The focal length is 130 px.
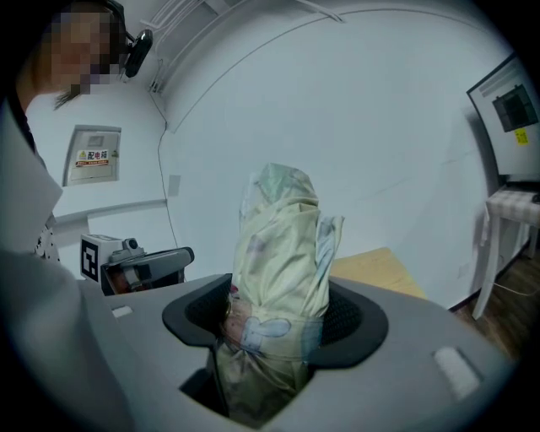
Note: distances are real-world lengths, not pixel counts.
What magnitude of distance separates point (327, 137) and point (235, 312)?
622 millimetres

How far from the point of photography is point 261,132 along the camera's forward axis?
600 mm

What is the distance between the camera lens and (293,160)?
0.56 metres

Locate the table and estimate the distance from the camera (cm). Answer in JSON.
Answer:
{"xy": [380, 265], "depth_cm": 35.3}

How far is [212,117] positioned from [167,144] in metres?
0.62

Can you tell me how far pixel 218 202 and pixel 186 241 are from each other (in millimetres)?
635

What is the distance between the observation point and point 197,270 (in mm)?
1063

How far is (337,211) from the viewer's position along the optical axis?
19.94 inches

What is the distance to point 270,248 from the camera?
0.07 metres

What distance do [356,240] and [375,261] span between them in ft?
0.39

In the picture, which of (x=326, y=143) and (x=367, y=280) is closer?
(x=367, y=280)

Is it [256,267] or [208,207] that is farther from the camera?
[208,207]

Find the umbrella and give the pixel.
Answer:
(278,245)

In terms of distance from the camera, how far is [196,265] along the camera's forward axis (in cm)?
105.3

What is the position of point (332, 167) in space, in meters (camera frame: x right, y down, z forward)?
(0.260, -0.194, 0.488)

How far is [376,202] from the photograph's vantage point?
1.416 ft

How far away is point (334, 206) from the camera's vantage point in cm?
51.0

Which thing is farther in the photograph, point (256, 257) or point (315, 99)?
point (315, 99)

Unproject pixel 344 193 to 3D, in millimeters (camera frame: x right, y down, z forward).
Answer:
(307, -83, 485)
